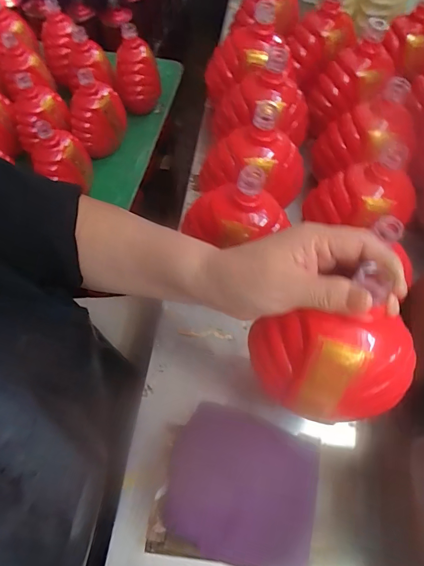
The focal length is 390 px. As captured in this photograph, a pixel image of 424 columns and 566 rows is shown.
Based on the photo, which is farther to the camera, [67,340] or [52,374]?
[67,340]

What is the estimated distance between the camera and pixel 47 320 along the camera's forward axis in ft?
1.004

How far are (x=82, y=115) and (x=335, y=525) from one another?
743mm

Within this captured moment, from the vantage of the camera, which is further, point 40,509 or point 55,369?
point 55,369

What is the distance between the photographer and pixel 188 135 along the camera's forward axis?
1.414 meters

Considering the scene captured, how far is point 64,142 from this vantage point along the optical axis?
0.669m

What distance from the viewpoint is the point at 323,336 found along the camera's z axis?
11.11 inches

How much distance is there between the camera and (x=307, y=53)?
0.618 meters

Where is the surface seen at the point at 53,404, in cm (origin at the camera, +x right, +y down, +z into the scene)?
(-11.3, 8.7, 27.5)

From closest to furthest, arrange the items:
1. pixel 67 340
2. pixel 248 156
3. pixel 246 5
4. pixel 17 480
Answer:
pixel 17 480
pixel 67 340
pixel 248 156
pixel 246 5

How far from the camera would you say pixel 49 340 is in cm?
30.1

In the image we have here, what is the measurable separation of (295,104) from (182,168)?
33.80 inches

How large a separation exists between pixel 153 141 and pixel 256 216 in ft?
1.682

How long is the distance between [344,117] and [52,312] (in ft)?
1.478

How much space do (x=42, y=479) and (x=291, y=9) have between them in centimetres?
70.8

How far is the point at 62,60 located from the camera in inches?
32.37

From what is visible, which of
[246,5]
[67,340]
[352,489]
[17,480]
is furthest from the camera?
[246,5]

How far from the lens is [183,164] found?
1357mm

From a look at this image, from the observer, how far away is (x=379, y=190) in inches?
17.37

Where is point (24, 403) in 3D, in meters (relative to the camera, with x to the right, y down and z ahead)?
(-0.125, 0.080, 0.256)

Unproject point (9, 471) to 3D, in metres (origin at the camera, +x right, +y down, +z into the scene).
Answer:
(-0.129, 0.120, 0.245)

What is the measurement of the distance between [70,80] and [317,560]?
890 millimetres

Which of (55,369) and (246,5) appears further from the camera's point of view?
(246,5)
